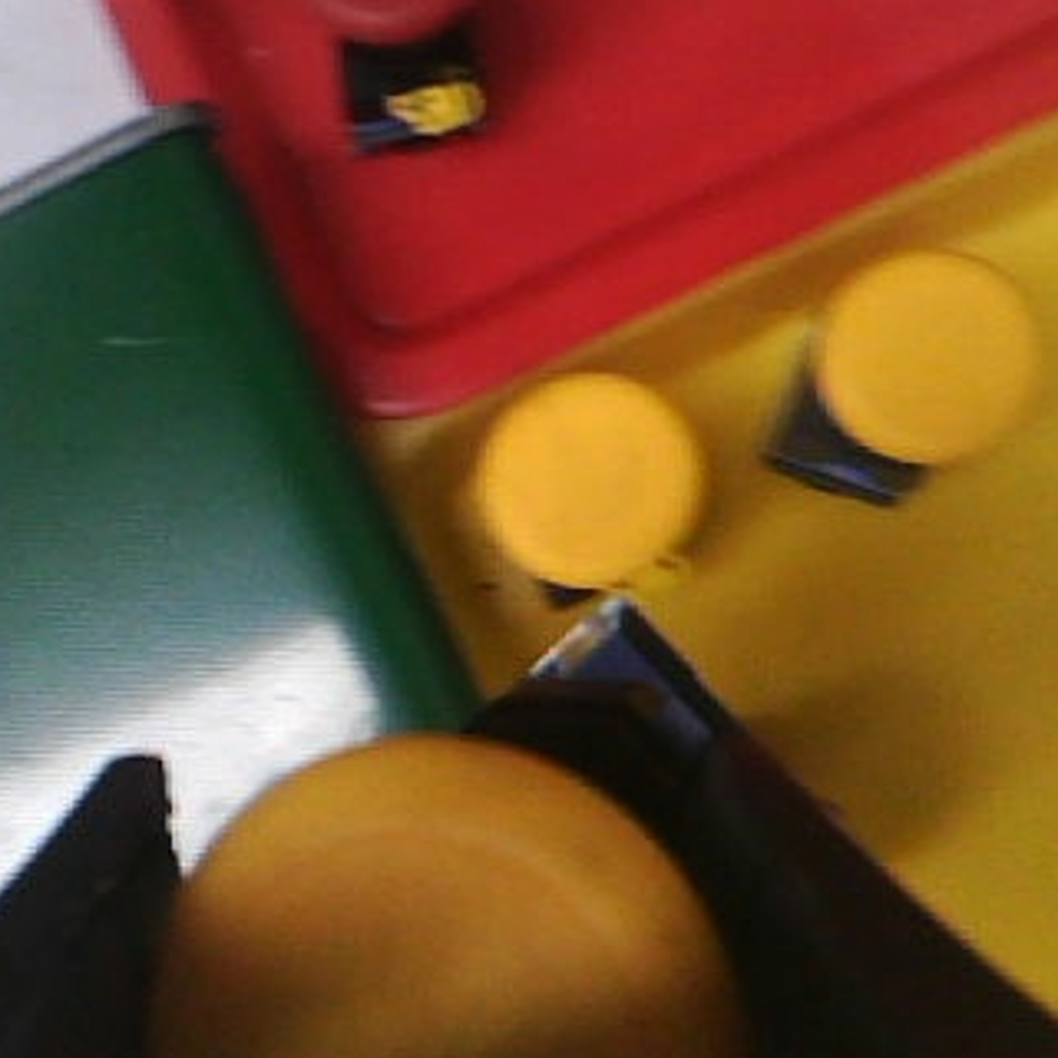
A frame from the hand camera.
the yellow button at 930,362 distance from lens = 27.8 centimetres
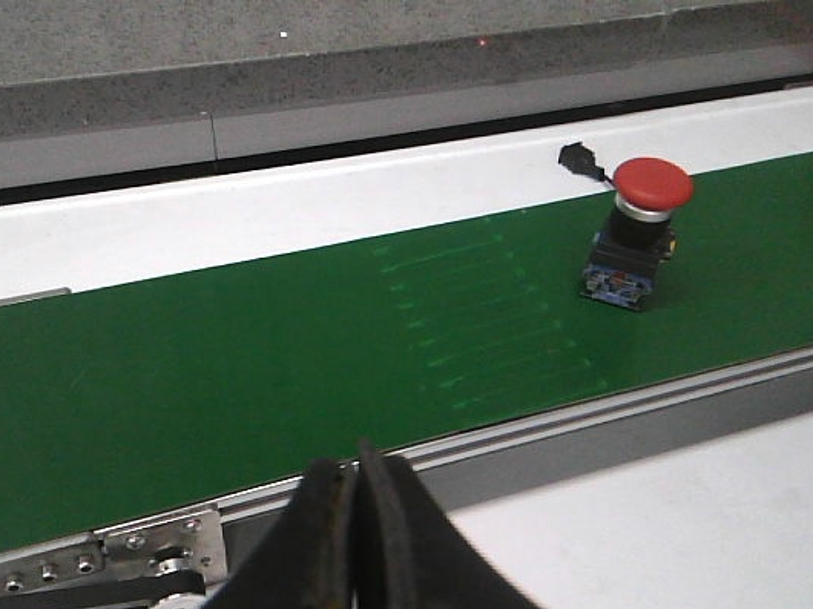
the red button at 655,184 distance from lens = 36.5 centimetres
